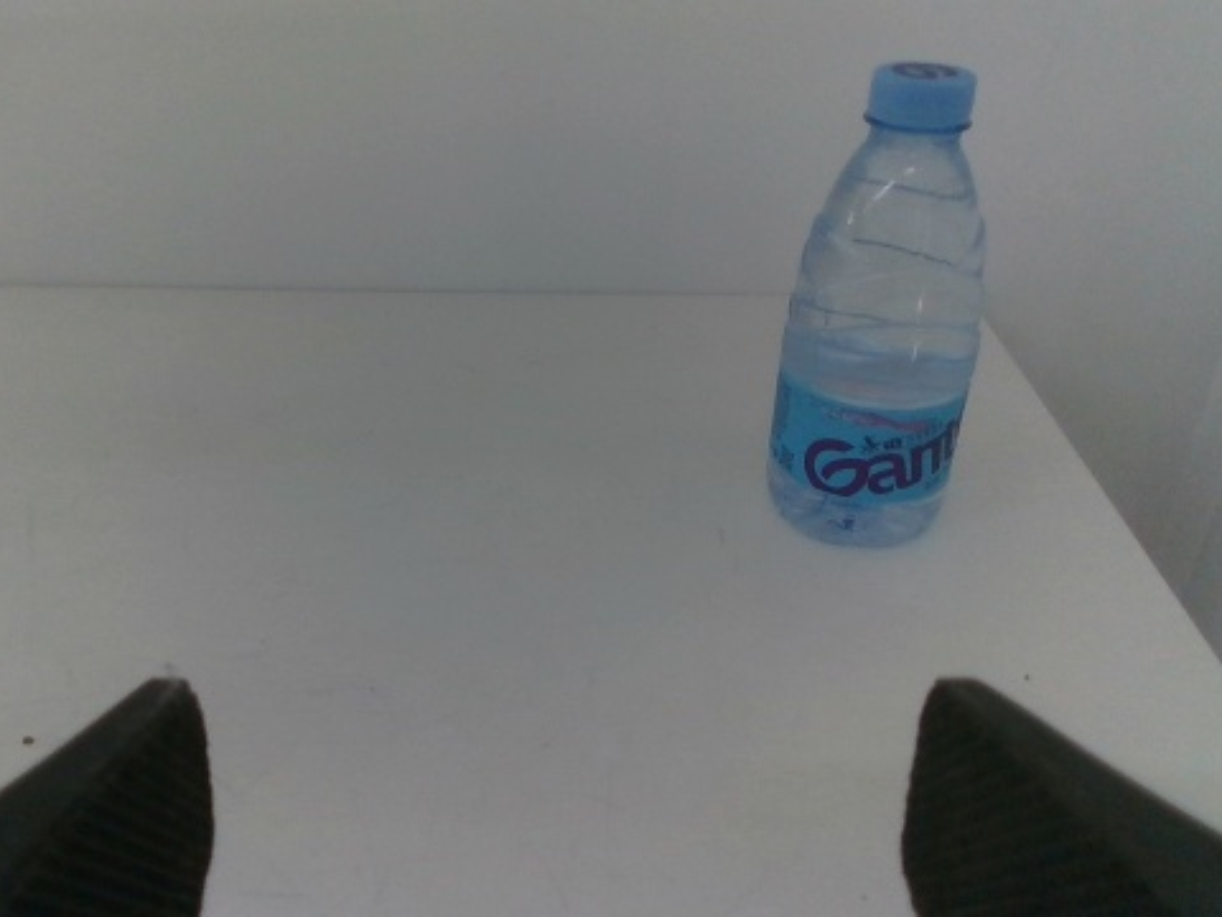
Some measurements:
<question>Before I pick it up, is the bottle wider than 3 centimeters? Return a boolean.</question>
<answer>true</answer>
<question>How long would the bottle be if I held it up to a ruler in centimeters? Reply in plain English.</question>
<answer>Measured along its longest side, the bottle is about 16.6 centimeters.</answer>
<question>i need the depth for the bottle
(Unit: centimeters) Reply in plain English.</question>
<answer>The camera is separated from the bottle by 38.9 centimeters.</answer>
